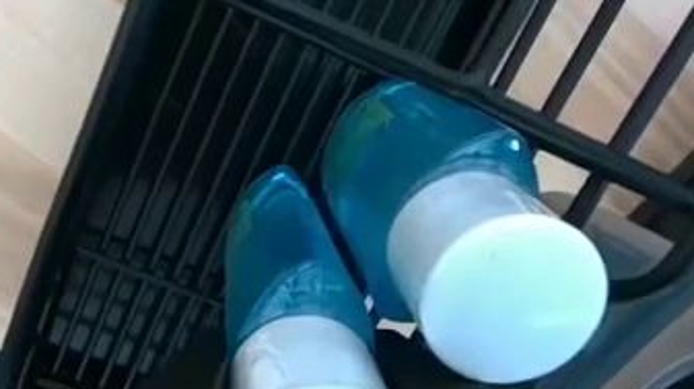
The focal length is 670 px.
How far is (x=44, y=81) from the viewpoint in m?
0.157

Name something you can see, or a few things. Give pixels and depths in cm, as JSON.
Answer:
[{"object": "toothbrushing station", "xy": [192, 114], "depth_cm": 15.9}]

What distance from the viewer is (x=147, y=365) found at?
0.174 meters

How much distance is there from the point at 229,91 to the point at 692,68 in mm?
124

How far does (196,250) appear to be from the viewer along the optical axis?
0.169 meters

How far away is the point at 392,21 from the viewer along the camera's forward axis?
0.552 ft

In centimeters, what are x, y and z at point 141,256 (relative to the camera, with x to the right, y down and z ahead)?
(-5.3, 1.6, 16.7)

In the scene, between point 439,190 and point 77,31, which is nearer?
point 439,190

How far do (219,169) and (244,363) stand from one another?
86 mm

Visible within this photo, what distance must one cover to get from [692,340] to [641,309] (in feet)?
0.071

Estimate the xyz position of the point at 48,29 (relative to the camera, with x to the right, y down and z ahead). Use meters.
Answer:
(-0.072, -0.040, 0.154)

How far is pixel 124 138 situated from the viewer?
0.158m

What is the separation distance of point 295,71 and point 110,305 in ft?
0.251

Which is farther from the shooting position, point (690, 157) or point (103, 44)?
point (690, 157)

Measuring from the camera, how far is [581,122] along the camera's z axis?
194 millimetres

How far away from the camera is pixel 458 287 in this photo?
0.083 meters

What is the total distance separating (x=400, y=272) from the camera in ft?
0.299

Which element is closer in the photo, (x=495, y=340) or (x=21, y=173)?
(x=495, y=340)
